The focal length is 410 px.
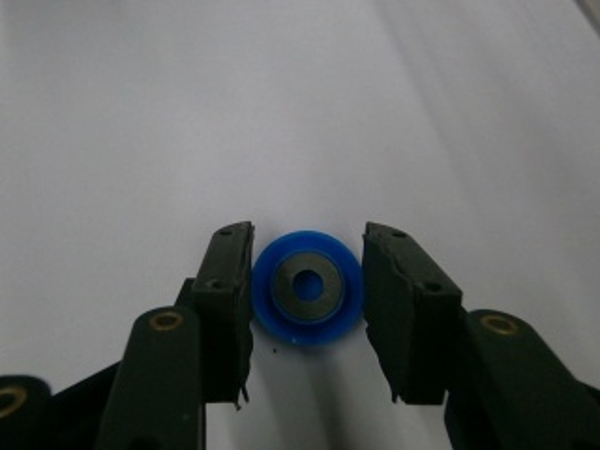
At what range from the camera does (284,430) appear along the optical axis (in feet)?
0.325

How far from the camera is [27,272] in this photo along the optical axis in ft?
0.345

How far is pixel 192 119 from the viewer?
122 mm

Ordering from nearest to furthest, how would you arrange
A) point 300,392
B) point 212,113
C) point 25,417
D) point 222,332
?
point 25,417, point 222,332, point 300,392, point 212,113

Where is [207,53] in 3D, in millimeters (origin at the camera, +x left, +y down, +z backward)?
(30, -55, -129)

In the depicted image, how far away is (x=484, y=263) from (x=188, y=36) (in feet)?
0.374

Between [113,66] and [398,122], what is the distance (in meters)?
0.092

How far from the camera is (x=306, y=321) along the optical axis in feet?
0.286

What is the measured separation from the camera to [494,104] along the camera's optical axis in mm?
130

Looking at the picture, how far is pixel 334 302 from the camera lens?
0.087 m

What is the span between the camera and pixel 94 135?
0.388 ft

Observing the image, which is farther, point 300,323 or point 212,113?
point 212,113

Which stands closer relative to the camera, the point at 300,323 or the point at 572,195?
the point at 300,323

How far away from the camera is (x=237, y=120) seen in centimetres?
12.3

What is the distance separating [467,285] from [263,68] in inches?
3.49

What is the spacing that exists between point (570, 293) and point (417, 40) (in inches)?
3.48

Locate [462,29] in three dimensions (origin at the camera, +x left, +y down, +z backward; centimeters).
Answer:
(-5.3, -6.5, -13.8)
